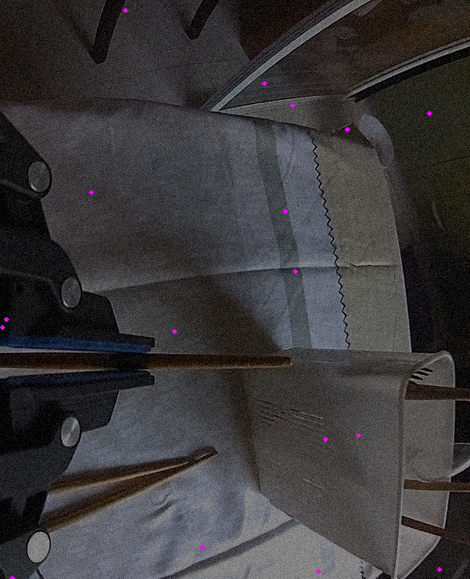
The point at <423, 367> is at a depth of 171 millimetres.
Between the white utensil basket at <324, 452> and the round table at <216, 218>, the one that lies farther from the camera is the round table.
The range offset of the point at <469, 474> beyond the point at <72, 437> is 797 millimetres.
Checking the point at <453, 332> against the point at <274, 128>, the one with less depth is the point at <274, 128>.
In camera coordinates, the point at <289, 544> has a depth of 307 millimetres.
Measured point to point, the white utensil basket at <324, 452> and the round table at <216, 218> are 194 millimetres apart.
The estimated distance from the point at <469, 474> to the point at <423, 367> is 1077 millimetres.
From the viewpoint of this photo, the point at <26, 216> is 72 millimetres away.
